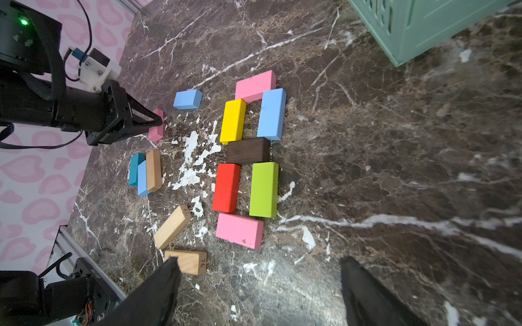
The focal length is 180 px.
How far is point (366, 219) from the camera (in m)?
0.17
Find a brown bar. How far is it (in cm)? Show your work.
Location: (247, 151)
Edge pixels: (246, 139), (248, 164)
Span in pixels = √((248 − 246)² + (164 − 139)²) = 25 px
Physical span ≈ 3.2 cm
Depth = focal length × physical span ÷ span in pixels = 180 × 3.2 ÷ 25 = 23.0 cm
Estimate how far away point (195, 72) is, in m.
0.37
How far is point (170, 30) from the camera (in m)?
0.47
